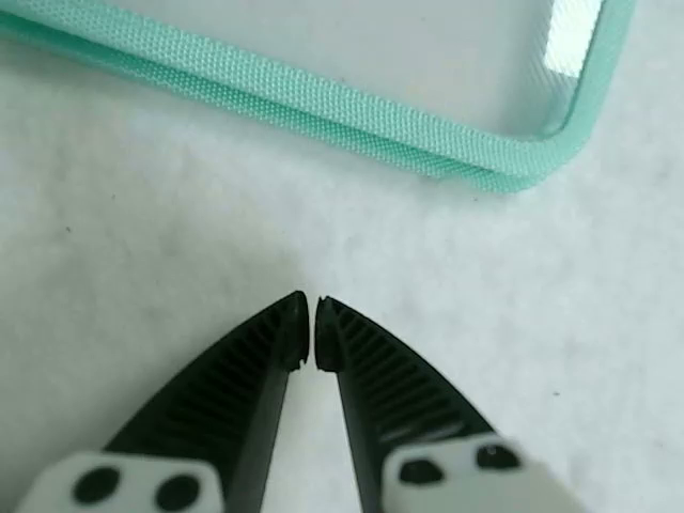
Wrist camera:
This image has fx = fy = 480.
1. distance camera the point at (576, 355)
I need it in centimetres. Leave out the unit.
16.2
2. Find the depth of the point at (563, 300). I need it in centimetres. Leave out the unit.
16.5
3. Estimate the distance from the camera to the point at (456, 453). I need it in centimetres. Leave out the unit.
7.9
4. Camera-to-point at (296, 156) range? I need it in centimetres. Leave out the unit.
15.5
5. Give the 3D distance separating the point at (296, 156) and the point at (576, 355). I need it in centimetres. Leave out the unit.
11.4
6. In terms of distance from the camera, by what margin does the point at (632, 333) exceed the point at (386, 378)? I need it in centimetres. Leave out the unit.
6.5
7. Quick one: depth of the point at (633, 423)? I need it in centimetres. Leave out the unit.
16.4
8. What's the as-the-crow-flies distance from the point at (632, 333) to the point at (633, 423)? I need it in centimetres. Leave out the unit.
3.0
